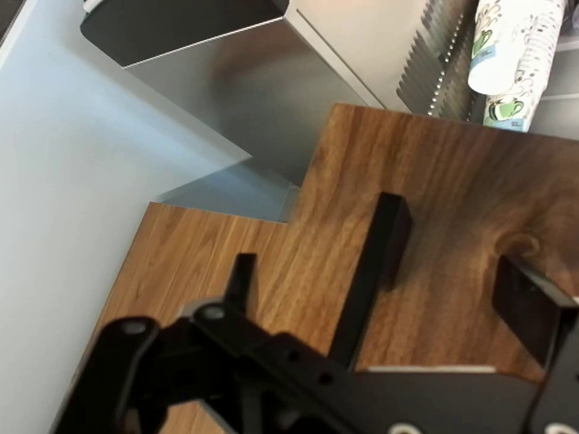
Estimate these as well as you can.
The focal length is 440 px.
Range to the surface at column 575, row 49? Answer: 78.4 centimetres
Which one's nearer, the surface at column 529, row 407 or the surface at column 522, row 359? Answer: The surface at column 529, row 407
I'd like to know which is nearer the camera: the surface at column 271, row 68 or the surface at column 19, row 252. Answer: The surface at column 271, row 68
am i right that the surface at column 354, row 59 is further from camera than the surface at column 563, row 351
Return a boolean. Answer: True
